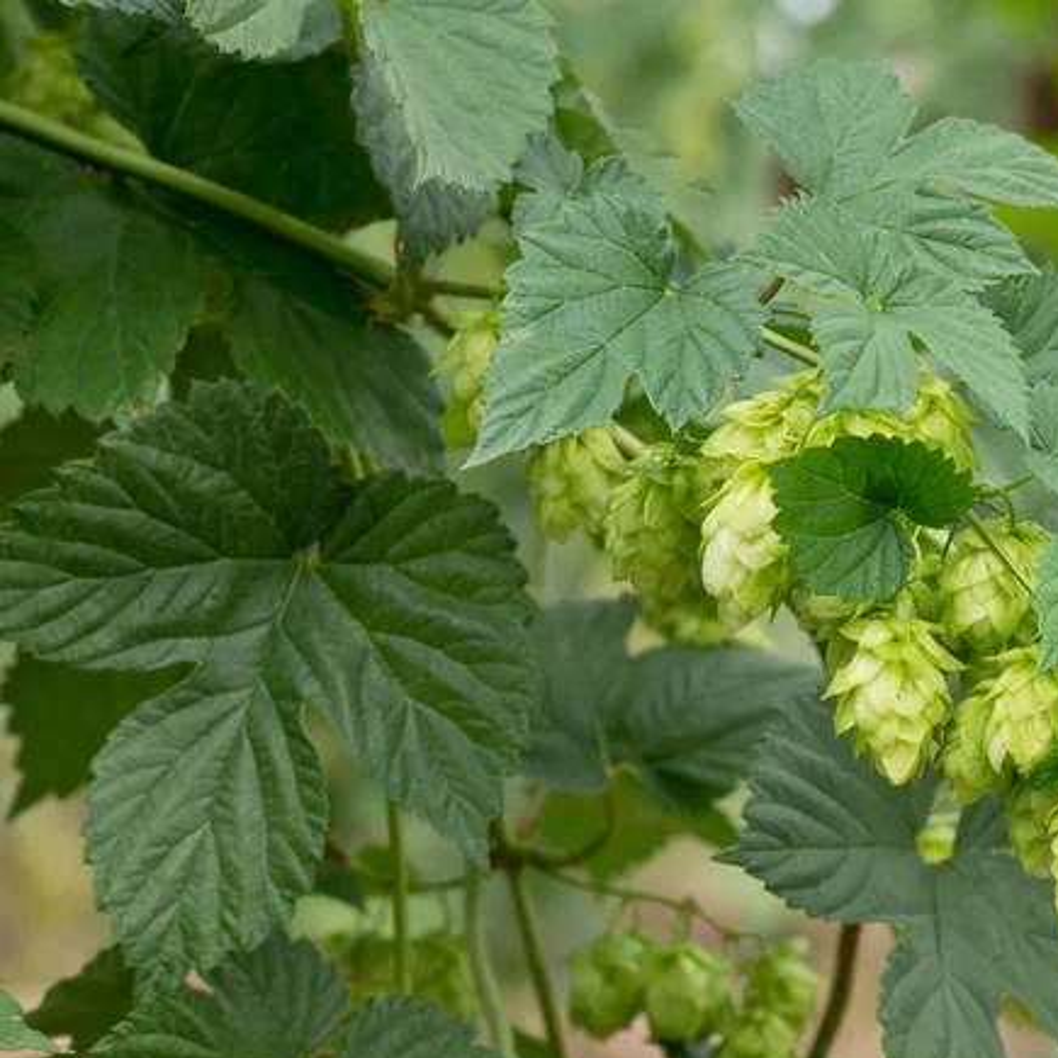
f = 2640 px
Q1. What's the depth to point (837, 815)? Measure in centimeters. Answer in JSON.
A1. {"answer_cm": 56.3}

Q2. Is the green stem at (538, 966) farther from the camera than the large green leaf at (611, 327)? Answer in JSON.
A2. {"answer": true}

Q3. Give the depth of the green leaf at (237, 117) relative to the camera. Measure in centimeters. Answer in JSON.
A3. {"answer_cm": 60.0}

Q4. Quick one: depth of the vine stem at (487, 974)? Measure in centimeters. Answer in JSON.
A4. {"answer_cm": 64.1}

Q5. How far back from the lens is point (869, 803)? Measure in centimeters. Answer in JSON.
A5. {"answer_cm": 56.9}

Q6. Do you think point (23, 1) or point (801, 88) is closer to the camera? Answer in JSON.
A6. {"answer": "point (801, 88)"}

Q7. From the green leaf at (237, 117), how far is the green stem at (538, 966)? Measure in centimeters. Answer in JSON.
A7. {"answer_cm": 21.6}

